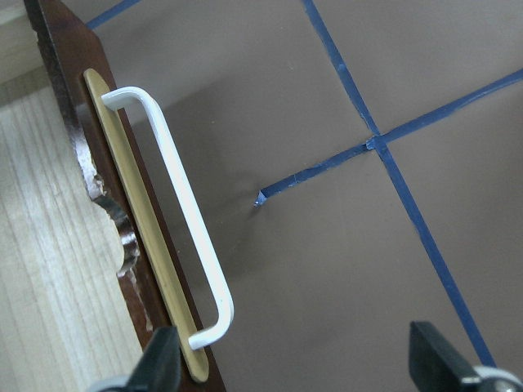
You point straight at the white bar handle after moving 4.1 in left and 4.5 in up.
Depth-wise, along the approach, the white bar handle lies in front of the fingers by 3.7 in.
